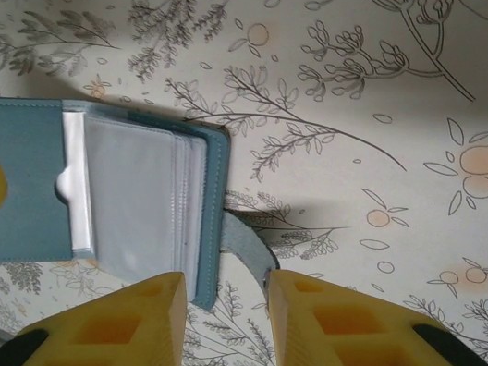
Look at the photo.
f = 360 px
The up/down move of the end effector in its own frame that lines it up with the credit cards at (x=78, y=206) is 5.1 cm down.
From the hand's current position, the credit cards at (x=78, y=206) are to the left.
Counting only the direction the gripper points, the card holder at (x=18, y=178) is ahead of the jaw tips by 11.1 cm.
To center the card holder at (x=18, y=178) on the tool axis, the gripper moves 11.8 cm to the left and 3.1 cm down.
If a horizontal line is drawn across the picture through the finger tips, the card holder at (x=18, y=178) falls above it.
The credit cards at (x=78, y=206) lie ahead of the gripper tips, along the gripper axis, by 11.2 cm.
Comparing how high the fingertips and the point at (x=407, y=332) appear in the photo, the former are higher.
